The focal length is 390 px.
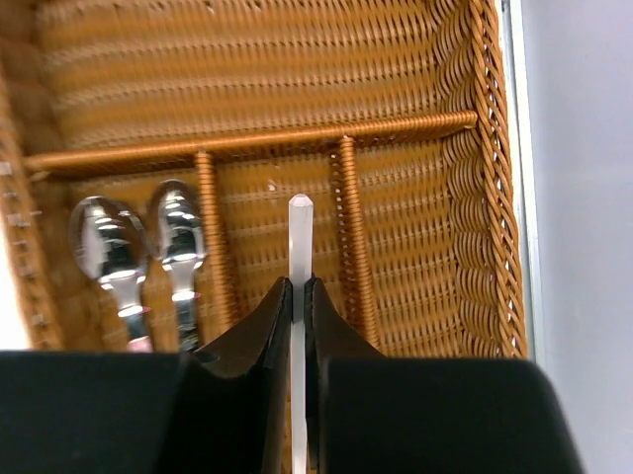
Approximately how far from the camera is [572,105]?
1.062ft

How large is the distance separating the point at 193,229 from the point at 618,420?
383 mm

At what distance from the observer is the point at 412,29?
0.28 metres

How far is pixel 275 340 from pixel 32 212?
18.3cm

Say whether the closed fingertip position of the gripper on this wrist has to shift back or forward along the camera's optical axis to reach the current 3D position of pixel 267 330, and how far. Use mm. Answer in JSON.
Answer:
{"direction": "back", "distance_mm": 57}

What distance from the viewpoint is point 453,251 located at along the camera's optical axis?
30.4cm

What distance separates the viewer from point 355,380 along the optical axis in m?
0.03

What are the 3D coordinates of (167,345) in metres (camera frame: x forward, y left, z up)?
(0.271, 0.105, -0.072)

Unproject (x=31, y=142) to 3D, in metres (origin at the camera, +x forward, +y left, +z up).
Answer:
(0.209, 0.156, 0.055)

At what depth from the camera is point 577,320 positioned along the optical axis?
0.34 m

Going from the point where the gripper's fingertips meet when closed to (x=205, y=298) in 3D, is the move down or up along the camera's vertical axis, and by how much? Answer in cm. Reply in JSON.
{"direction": "down", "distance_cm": 2.3}

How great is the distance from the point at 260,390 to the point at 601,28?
0.38 m

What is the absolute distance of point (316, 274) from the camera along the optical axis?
28.6 centimetres

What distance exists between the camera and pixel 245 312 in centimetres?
27.8

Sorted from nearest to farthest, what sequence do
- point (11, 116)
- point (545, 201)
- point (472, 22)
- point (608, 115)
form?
1. point (11, 116)
2. point (472, 22)
3. point (608, 115)
4. point (545, 201)

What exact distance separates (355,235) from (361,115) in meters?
0.10

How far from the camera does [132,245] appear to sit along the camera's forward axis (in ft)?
0.79

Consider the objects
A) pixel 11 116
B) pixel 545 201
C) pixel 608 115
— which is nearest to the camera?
pixel 11 116

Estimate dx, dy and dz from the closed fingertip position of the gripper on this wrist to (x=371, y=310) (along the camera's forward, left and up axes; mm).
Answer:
(91, -40, -25)

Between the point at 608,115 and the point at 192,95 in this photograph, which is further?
the point at 608,115

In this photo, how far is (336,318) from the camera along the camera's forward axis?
0.335ft

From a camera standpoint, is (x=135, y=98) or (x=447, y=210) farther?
(x=447, y=210)

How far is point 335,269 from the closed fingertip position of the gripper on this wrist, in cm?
14.0

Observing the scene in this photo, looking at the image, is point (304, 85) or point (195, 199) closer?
point (195, 199)

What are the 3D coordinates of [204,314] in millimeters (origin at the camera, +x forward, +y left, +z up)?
(274, 80, -51)

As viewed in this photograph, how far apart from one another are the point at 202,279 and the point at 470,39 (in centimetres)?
24.1
